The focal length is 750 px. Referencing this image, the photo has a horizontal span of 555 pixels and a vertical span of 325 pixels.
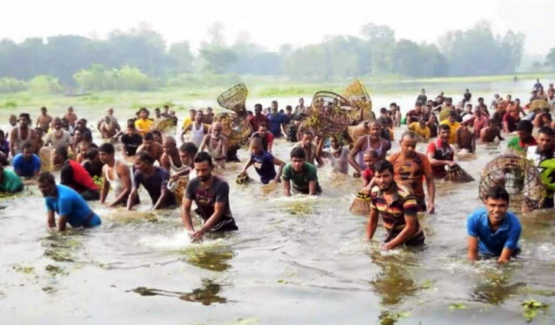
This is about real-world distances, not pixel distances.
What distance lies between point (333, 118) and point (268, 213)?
4273 mm

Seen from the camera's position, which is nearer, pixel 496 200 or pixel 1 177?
pixel 496 200

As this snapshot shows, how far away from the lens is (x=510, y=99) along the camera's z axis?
2473 cm

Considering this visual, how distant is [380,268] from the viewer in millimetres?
6984

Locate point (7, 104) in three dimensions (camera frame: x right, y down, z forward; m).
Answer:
(-17.84, -3.84, 49.53)

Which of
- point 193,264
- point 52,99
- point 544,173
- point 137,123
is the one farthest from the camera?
point 52,99

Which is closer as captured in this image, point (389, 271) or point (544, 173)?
point (389, 271)

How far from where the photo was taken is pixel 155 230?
913 centimetres

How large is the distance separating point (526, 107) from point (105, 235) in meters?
18.7

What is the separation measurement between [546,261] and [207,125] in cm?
1160

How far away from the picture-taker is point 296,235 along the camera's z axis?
28.9 feet

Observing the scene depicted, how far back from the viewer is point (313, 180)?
1052cm

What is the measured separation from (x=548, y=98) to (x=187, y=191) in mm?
22108

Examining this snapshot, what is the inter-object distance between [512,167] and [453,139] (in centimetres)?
807

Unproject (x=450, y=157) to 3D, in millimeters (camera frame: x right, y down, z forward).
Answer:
(2812, -87, 12195)

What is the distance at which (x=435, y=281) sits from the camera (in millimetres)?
6547

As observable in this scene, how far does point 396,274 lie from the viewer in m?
6.76

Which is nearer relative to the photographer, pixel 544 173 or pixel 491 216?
pixel 491 216

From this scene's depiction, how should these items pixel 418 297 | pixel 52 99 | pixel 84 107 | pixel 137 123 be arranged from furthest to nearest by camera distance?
pixel 52 99 > pixel 84 107 > pixel 137 123 > pixel 418 297

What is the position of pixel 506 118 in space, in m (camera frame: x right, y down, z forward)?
(6.56, -1.25, 21.52)

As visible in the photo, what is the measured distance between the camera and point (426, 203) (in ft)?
33.0

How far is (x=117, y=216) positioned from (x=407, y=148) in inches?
154

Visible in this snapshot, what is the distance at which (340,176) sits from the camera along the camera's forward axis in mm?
12922
